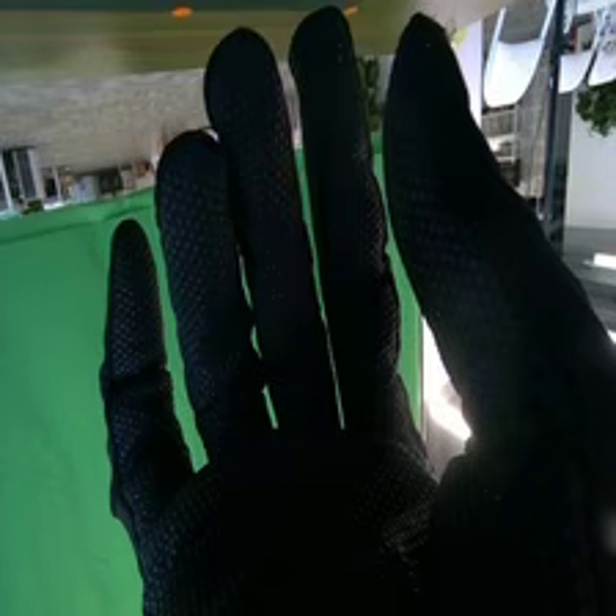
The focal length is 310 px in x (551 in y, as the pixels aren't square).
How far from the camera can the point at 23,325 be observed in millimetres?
691

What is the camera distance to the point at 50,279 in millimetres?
706

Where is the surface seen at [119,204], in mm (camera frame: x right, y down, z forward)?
(-476, -142, 769)

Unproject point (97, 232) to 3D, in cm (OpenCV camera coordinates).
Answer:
(-51.3, -9.9, 74.2)

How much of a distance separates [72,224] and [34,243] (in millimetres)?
75

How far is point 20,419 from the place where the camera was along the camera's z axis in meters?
0.704

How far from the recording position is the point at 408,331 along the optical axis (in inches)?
50.54

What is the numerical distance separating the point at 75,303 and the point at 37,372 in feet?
0.383

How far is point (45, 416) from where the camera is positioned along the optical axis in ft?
2.381

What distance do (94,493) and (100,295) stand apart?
290mm

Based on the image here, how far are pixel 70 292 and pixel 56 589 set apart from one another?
0.420 m

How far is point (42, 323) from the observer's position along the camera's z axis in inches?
27.83

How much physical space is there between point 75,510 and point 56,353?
0.757 ft

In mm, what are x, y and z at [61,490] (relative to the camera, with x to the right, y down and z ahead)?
(-609, 255, 754)

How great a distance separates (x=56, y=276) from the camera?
71.0 cm

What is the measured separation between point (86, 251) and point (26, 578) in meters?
0.462

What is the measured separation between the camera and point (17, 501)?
71.8 centimetres

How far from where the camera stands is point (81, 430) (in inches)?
30.04
